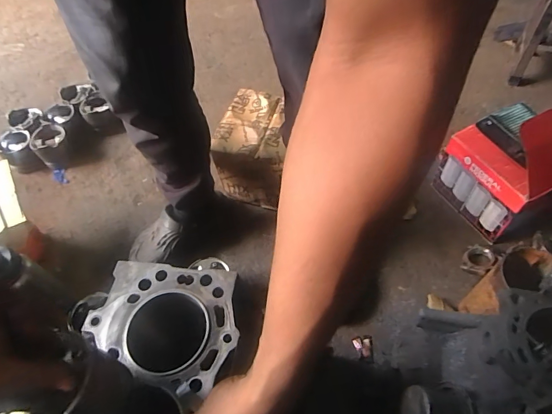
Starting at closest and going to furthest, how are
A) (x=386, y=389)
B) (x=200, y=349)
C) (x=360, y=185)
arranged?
(x=360, y=185), (x=200, y=349), (x=386, y=389)

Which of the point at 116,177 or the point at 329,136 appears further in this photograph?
the point at 116,177

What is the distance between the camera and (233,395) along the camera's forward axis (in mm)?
271

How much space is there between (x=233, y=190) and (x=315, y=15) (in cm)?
53.9

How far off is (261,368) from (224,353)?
0.145m

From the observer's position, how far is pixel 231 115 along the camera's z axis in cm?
84.2

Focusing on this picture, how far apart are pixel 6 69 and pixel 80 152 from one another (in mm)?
587

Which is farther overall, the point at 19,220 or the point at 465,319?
the point at 19,220

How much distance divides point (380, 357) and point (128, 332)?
1.528ft

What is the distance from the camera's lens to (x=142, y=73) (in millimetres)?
477

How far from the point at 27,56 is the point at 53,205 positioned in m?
0.754

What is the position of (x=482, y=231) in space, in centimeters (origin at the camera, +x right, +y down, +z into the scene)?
(44.0, 5.4, 78.2)

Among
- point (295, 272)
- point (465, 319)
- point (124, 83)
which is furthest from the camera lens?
point (465, 319)

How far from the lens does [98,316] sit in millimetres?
423

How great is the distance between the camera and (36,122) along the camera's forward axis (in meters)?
1.025

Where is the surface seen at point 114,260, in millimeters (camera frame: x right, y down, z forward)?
(-371, 125, 831)

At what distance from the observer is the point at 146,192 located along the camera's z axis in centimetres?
95.0

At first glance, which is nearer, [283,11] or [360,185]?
[360,185]

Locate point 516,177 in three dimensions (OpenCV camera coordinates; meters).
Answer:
(0.442, -0.052, 0.682)

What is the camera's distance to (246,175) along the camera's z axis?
32.57 inches

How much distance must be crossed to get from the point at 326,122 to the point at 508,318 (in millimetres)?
389

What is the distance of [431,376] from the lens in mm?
575

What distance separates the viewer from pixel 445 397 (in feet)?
1.626
